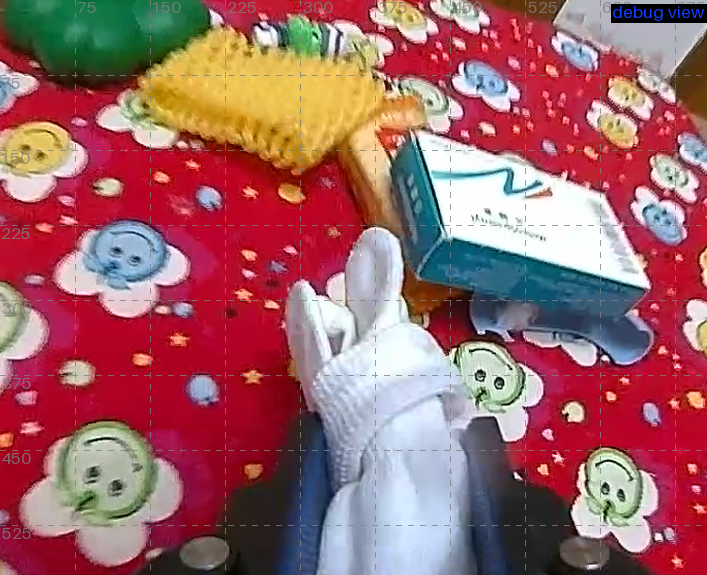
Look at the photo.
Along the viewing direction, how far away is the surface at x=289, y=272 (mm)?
Close to 209 millimeters.

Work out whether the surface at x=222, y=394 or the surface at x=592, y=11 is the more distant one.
The surface at x=592, y=11, it's more distant.

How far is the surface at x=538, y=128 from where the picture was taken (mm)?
Somewhere near 311 millimeters.

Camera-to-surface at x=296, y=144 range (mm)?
It's 213 millimeters away.

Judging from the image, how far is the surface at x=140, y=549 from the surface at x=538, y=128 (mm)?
Approximately 267 millimeters.

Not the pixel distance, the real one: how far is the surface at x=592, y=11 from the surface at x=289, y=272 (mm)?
~1473 millimeters

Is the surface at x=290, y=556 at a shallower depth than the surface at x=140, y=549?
yes

